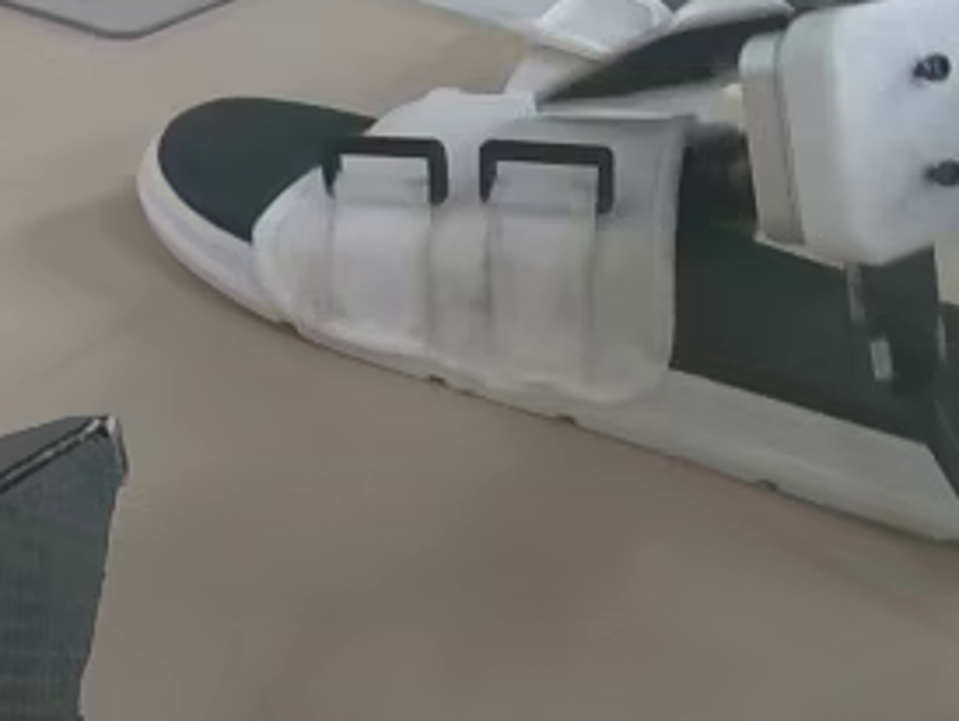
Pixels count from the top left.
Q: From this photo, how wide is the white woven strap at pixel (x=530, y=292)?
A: 69 mm
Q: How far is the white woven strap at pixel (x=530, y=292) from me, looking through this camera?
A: 320 mm
